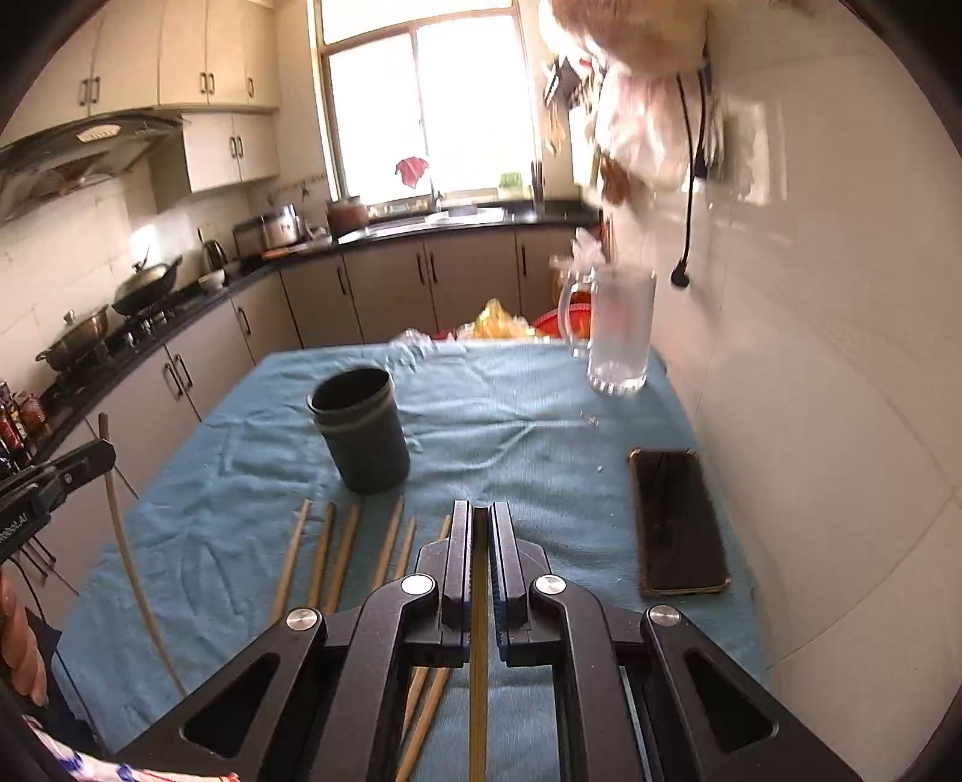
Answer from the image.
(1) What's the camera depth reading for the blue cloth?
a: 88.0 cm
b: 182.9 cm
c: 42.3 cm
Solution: c
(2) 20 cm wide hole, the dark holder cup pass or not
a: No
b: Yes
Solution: b
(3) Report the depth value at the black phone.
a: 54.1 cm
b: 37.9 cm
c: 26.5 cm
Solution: c
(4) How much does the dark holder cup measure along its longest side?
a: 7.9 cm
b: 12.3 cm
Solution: b
